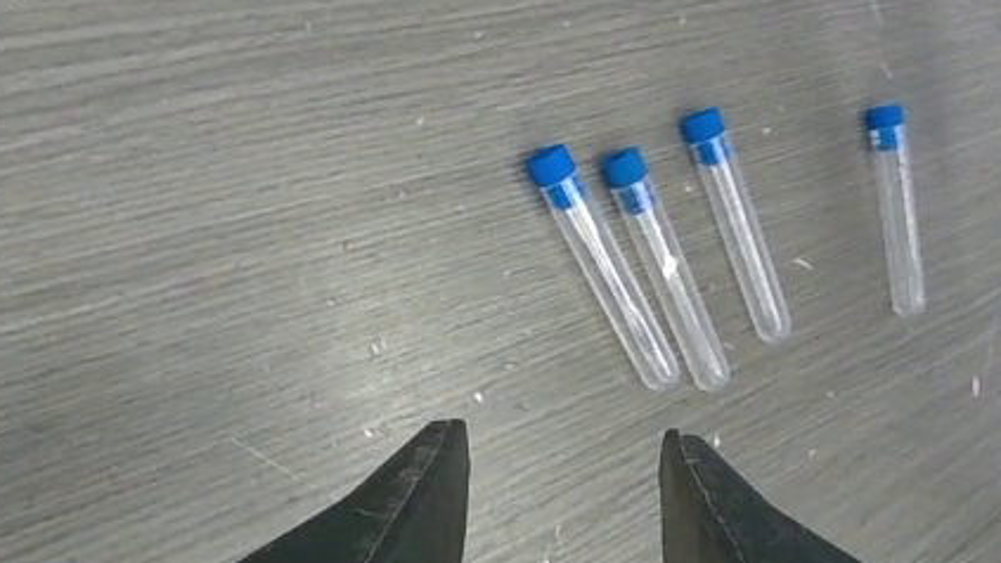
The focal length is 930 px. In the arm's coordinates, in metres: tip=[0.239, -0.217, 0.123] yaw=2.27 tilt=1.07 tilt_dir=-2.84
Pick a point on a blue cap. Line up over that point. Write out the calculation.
Blue cap: at (623, 166)
Where the gripper would land: (316, 422)
Offset right in the image ≈ 0.088 m
Offset up in the image ≈ 0.077 m
Image right, in the arm's axes = (cos(yaw), sin(yaw)) = (cos(2.27), sin(2.27)) = (-0.644, 0.765)
Image up, in the arm's axes = (-sin(yaw), cos(yaw)) = (-0.765, -0.644)
Move = offset right × image right + offset up × image up = 0.088 × (-0.644, 0.765) + 0.077 × (-0.765, -0.644) = (-0.116, 0.018) m
Target = tip + move = (0.239, -0.217) + (-0.116, 0.018) = (0.123, -0.199) m
Distance to move = √((-0.116)² + 0.018²) = 0.117 m
Lined up to begin with (within 0.02 m)? 0.117 ≥ 0.02, so no
